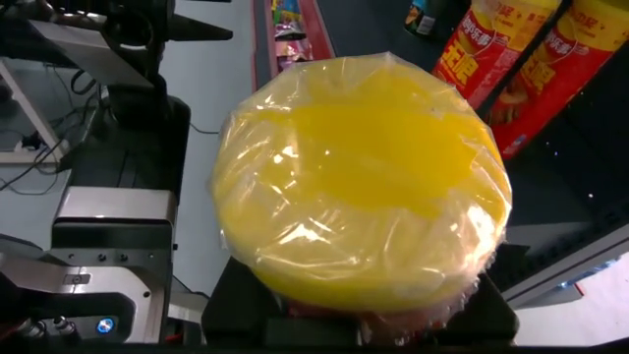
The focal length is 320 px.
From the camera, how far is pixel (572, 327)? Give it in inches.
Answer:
50.0 in
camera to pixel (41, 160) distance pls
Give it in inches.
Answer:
52.7 in
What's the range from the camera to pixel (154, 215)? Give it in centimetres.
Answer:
44.7 cm
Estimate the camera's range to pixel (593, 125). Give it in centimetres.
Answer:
41.5 cm
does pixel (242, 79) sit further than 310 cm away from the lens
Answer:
No
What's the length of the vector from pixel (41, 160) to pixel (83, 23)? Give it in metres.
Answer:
1.302 m
